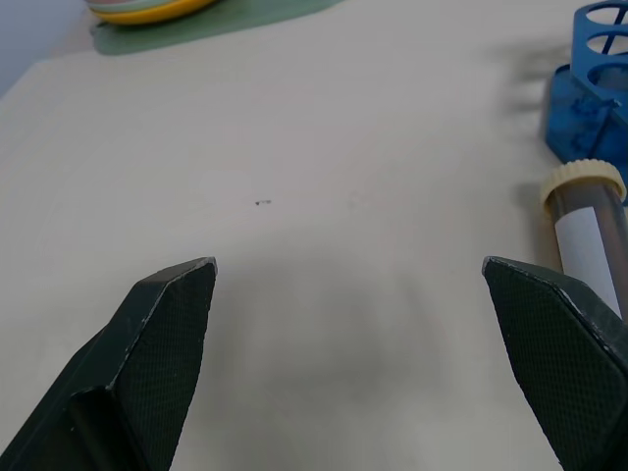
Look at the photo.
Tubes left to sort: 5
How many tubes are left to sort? 5 tubes
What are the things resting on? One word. Table
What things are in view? Capped tube, blue rack, yellow-rimmed object, green mat
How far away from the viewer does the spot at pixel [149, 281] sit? about 7.7 cm
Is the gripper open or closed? It's open
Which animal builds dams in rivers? The beaver
